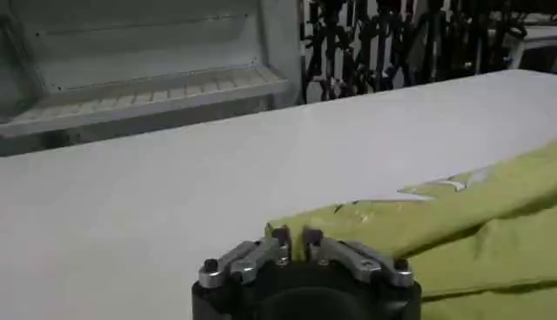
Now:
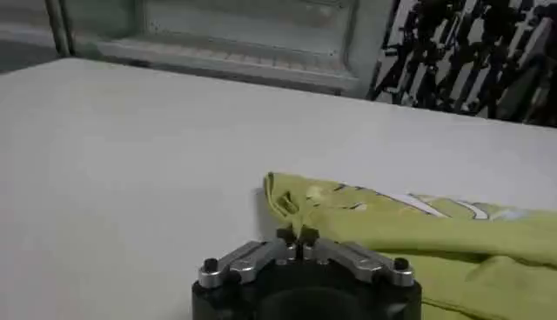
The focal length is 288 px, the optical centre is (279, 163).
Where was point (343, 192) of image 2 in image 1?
[343, 211]
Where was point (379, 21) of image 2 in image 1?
[289, 21]
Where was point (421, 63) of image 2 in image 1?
[337, 48]
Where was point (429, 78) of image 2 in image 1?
[348, 59]
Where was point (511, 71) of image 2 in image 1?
[408, 32]
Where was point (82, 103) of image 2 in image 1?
[24, 214]
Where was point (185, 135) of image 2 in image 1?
[161, 209]
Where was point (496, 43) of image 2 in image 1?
[390, 12]
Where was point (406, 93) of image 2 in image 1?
[332, 78]
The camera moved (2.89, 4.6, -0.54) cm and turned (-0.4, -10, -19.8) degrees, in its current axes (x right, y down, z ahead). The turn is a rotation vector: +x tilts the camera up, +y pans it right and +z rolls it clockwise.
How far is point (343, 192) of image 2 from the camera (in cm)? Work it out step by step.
In image 1: (343, 211)
Lens distortion: small
Without the rotation = (343, 211) rotated by (0.4, 10, 19.8) degrees = (376, 240)
Parallax in y = 240 − 192 = 48 px
Pixels from centre = 240 − 163 = 77 px
Depth = (focal length × move down − pixels from centre × move ahead) / parallax = (288 × 4.6 − 77 × (-0.54)) / 48 = (1324.8 − (-41.58)) / 48 = 1366.38 / 48 = 28.5 cm
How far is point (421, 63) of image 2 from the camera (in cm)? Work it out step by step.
In image 1: (337, 48)
Lens distortion: small
Without the rotation = (337, 48) rotated by (0.4, 10, 19.8) degrees = (430, 75)
Parallax in y = 75 − 63 = 12 px
Pixels from centre = 75 − 163 = -88 px
Depth = (focal length × move down − pixels from centre × move ahead) / parallax = (288 × 4.6 − (-88) × (-0.54)) / 12 = (1324.8 − 47.52) / 12 = 1277.28 / 12 = 106.4 cm
